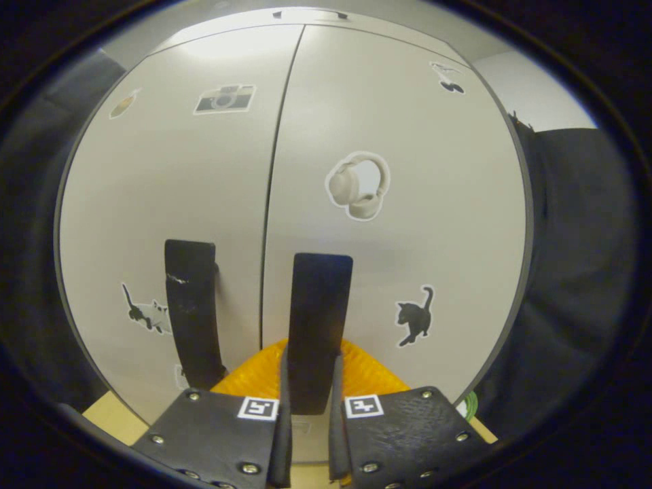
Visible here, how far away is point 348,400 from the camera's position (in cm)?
6.6

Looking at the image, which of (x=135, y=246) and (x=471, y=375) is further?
(x=471, y=375)

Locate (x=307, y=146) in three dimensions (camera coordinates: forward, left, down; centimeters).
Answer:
(13.5, 1.2, -7.6)

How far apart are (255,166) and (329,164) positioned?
4.9cm

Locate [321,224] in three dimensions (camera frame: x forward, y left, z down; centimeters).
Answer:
(13.9, 0.3, -1.4)

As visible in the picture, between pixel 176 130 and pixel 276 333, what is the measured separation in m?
0.197

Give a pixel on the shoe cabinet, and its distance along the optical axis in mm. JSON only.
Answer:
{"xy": [403, 136], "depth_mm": 143}

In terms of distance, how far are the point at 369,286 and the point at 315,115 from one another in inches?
5.73

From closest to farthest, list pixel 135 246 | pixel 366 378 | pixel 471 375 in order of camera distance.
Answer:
pixel 366 378 < pixel 135 246 < pixel 471 375

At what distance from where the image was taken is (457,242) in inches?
5.94

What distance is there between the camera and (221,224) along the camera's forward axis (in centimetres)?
13.1

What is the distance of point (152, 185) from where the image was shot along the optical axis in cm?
12.3

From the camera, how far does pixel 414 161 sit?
0.474 feet

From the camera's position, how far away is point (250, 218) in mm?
134

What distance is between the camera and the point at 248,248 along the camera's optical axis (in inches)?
5.29

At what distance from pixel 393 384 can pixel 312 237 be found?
0.353 ft

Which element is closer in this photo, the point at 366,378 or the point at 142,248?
the point at 366,378

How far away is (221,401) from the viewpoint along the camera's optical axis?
0.057m
